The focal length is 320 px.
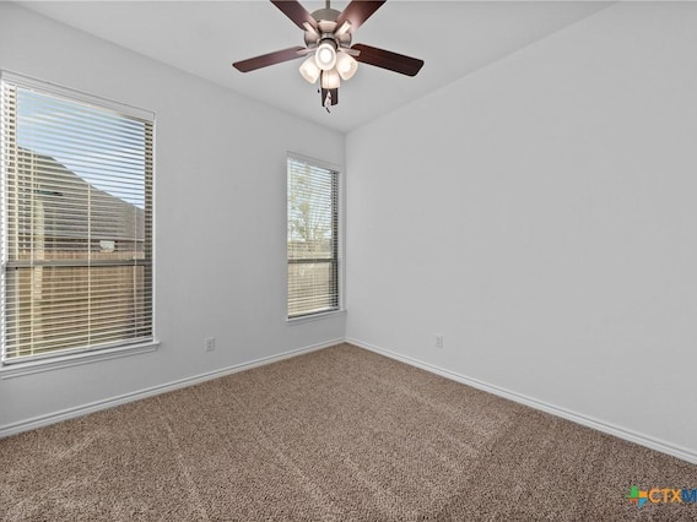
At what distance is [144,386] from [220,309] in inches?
32.8

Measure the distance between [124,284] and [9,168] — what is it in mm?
1005

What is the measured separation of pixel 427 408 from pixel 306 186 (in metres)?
2.58

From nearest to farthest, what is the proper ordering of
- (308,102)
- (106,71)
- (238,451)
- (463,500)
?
(463,500)
(238,451)
(106,71)
(308,102)

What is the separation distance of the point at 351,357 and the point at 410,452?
167cm

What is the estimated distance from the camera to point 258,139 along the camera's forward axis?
317 cm

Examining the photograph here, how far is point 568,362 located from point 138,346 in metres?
3.25

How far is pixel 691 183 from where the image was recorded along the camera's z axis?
73.0 inches

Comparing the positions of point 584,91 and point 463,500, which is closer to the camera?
point 463,500

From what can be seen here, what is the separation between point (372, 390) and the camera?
2.73m

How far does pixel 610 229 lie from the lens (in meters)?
2.12

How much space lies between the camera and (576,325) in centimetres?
228

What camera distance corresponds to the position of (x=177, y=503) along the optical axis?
1.48 m

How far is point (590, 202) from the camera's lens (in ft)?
7.20

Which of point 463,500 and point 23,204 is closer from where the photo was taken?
point 463,500

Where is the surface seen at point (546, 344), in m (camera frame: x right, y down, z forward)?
(1.48, 0.63, 2.43)

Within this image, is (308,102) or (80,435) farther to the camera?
(308,102)

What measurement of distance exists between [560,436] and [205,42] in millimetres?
3695

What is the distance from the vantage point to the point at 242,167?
305cm

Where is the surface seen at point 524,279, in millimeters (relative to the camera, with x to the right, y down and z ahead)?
(1375, 149, 2527)

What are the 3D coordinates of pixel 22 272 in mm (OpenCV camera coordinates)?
(-2141, 76, 2006)

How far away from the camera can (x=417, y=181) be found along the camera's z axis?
325cm

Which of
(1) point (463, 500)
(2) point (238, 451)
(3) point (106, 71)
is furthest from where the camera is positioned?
(3) point (106, 71)
